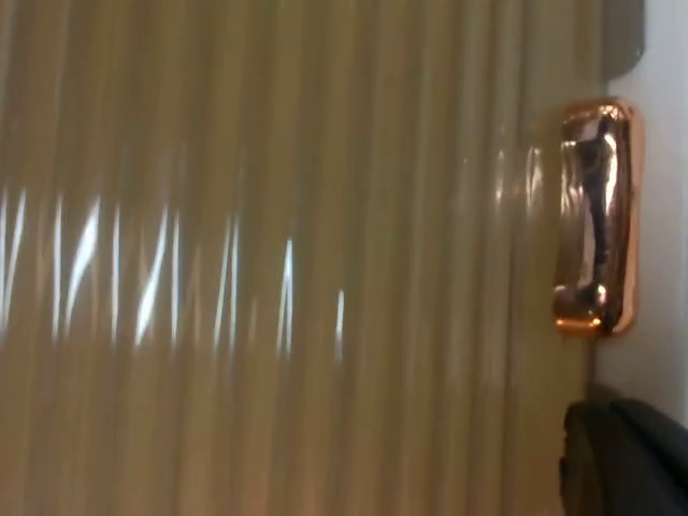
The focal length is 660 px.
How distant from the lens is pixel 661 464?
0.09 m

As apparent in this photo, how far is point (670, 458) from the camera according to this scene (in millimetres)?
96

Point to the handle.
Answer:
(593,215)

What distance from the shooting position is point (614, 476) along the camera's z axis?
3.57 inches

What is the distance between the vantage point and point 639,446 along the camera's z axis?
9.9 cm

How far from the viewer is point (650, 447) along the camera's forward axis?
0.324 feet
